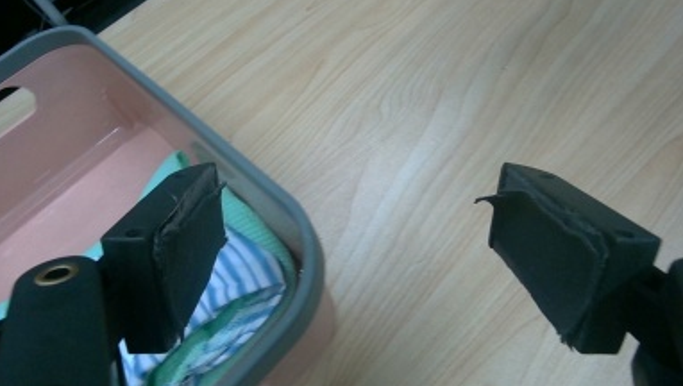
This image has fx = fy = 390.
cloth in frame	true
